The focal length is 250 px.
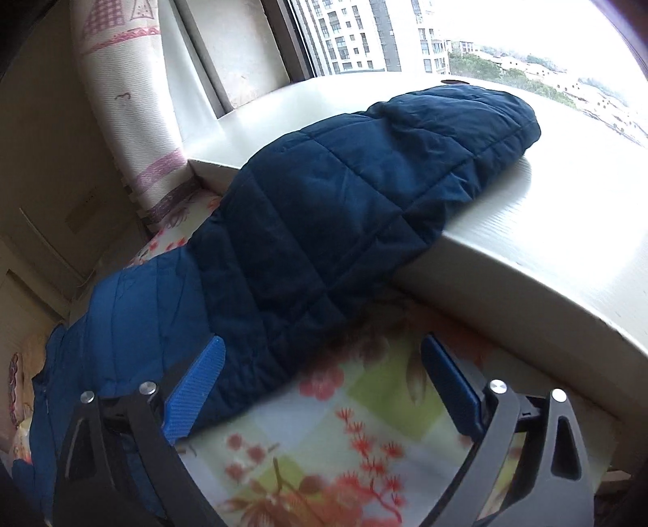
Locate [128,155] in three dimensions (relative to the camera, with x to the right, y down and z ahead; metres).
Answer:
(-0.299, -0.170, 0.268)

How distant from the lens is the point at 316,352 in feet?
0.583

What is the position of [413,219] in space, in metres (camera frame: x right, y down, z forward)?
(0.048, -0.025, 0.127)

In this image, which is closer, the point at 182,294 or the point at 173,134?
the point at 182,294

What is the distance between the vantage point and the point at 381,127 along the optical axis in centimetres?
16.6

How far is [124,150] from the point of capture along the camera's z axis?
0.259 meters

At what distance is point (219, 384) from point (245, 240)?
118 millimetres

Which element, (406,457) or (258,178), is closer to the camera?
(406,457)

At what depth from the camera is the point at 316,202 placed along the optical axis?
0.162 meters

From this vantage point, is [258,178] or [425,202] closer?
[425,202]

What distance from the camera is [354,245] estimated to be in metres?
0.141

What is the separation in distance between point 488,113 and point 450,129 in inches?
1.70

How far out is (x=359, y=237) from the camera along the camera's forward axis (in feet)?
0.458

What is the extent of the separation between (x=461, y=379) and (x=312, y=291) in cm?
10.0

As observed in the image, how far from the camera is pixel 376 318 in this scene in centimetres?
18.3

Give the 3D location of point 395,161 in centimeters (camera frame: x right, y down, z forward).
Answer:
(4.5, -6.7, 14.4)

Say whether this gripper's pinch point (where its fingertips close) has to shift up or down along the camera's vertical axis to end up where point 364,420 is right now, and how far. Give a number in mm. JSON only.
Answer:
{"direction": "down", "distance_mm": 63}

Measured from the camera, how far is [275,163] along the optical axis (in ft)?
0.642

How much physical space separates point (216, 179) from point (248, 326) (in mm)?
252

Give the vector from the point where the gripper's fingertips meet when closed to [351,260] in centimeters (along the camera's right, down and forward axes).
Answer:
(1.4, -4.0, 1.1)

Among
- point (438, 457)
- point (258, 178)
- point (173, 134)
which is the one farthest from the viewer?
point (173, 134)

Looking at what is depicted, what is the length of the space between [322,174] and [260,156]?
0.083 metres

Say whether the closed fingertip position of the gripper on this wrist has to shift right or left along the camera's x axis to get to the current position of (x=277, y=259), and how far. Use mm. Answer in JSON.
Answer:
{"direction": "left", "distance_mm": 34}

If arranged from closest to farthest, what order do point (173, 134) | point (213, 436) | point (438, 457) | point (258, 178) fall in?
point (438, 457), point (213, 436), point (258, 178), point (173, 134)

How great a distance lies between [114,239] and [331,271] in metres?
1.129

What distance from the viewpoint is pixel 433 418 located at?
127 mm

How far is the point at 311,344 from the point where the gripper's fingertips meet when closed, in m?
0.024
